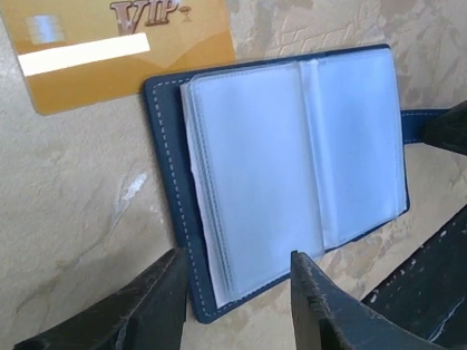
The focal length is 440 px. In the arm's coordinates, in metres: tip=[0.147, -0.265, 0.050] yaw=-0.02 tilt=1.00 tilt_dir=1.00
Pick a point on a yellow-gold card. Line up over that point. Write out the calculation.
Yellow-gold card: at (104, 15)
Going straight down, the gripper lands at: (185, 246)
Error right in the image ≈ -0.032 m
Error up in the image ≈ 0.084 m
Image right, in the arm's axes = (cos(yaw), sin(yaw)) = (cos(-0.02), sin(-0.02)) = (1.000, -0.020)
Image up, in the arm's axes = (-sin(yaw), cos(yaw)) = (0.020, 1.000)
Move = error right * image right + error up * image up = -0.032 * (1.000, -0.020) + 0.084 * (0.020, 1.000) = (-0.030, 0.085) m
New position = tip + move = (0.147, -0.265) + (-0.030, 0.085) = (0.117, -0.180) m
Distance to move = sqrt((-0.030)^2 + 0.085^2) = 0.090 m
Already lined up (within 0.02 m)? 0.090 >= 0.02, so no
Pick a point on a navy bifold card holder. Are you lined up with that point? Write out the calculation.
Navy bifold card holder: at (280, 151)
Going straight down, the gripper lands at: (185, 246)
Error right in the image ≈ 0.044 m
Error up in the image ≈ 0.039 m
Image right, in the arm's axes = (cos(yaw), sin(yaw)) = (cos(-0.02), sin(-0.02)) = (1.000, -0.020)
Image up, in the arm's axes = (-sin(yaw), cos(yaw)) = (0.020, 1.000)
Move = error right * image right + error up * image up = 0.044 * (1.000, -0.020) + 0.039 * (0.020, 1.000) = (0.045, 0.038) m
New position = tip + move = (0.147, -0.265) + (0.045, 0.038) = (0.192, -0.227) m
Distance to move = sqrt(0.045^2 + 0.038^2) = 0.059 m
Lined up (within 0.02 m)? 0.059 >= 0.02, so no
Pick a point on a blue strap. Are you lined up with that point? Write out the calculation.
Blue strap: at (416, 120)
Going straight down, the gripper lands at: (185, 246)
Error right in the image ≈ 0.155 m
Error up in the image ≈ 0.061 m
Image right, in the arm's axes = (cos(yaw), sin(yaw)) = (cos(-0.02), sin(-0.02)) = (1.000, -0.020)
Image up, in the arm's axes = (-sin(yaw), cos(yaw)) = (0.020, 1.000)
Move = error right * image right + error up * image up = 0.155 * (1.000, -0.020) + 0.061 * (0.020, 1.000) = (0.156, 0.058) m
New position = tip + move = (0.147, -0.265) + (0.156, 0.058) = (0.303, -0.207) m
Distance to move = sqrt(0.156^2 + 0.058^2) = 0.166 m
Lined up (within 0.02 m)? 0.166 >= 0.02, so no
